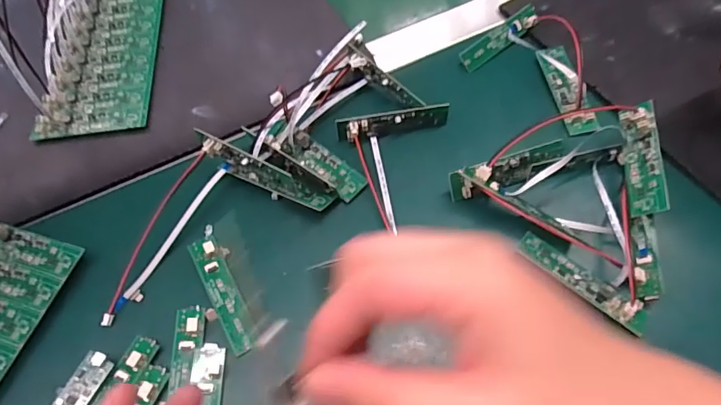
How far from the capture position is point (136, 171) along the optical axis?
0.362 meters

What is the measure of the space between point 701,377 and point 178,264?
284 mm

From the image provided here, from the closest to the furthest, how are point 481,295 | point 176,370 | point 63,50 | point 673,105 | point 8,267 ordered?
1. point 481,295
2. point 176,370
3. point 8,267
4. point 673,105
5. point 63,50

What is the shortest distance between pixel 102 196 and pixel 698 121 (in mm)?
435

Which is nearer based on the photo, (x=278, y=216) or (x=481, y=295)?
(x=481, y=295)

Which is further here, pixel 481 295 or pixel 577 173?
pixel 577 173

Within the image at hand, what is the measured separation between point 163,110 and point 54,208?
106 mm

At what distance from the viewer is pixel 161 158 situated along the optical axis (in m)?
0.368

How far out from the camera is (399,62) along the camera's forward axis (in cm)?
40.7

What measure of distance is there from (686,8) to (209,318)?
45.7 cm

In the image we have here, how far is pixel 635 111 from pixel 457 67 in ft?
0.448

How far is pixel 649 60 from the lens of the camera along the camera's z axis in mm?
398

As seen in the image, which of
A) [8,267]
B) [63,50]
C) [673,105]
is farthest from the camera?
[63,50]

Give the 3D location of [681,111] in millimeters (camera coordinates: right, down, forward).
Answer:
(238, -68, 366)

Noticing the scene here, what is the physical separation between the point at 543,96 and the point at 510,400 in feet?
0.971

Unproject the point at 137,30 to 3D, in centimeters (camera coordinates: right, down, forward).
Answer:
(-19.6, -15.2, 43.5)

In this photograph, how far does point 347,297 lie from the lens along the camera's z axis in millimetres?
159

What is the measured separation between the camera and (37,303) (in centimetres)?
30.5

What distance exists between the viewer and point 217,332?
30.3cm

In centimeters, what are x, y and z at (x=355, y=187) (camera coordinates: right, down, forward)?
(-0.3, -1.1, 34.8)

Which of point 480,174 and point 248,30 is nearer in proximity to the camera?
point 480,174

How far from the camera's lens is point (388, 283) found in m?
0.152

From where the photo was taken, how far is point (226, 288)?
314mm
